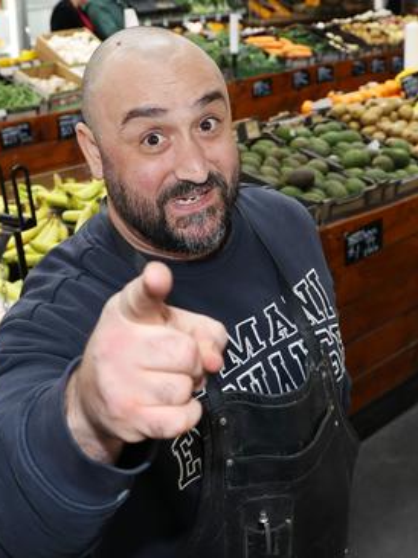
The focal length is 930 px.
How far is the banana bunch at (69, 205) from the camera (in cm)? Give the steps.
Opposite edges: (53, 174), (96, 212)
True size ≈ 26.6 cm
Size in pixels = sqrt((96 - 53)^2 + (212 - 174)^2) = 57 px
Distance from the camera = focal length * true size / size in pixels = 930 * 26.6 / 57 = 434.0 cm
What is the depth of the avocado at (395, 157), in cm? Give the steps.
Opposite edges: (381, 153), (409, 153)
True size ≈ 13.5 cm
Size in pixels = 409 - 381 = 28 px
Distance from the camera = focal length * true size / size in pixels = 930 * 13.5 / 28 = 448.4 cm
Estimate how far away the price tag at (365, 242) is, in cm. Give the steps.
Opposite edges: (344, 251), (383, 233)
True size ≈ 18.2 cm
Size in pixels = sqrt((383 - 344)^2 + (251 - 233)^2) = 43 px
Distance from the camera = focal length * true size / size in pixels = 930 * 18.2 / 43 = 393.6 cm
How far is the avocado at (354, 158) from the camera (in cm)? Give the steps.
Opposite edges: (340, 158), (372, 158)
True size ≈ 15.0 cm
Size in pixels = 372 - 340 = 32 px
Distance from the camera = focal length * true size / size in pixels = 930 * 15.0 / 32 = 435.9 cm
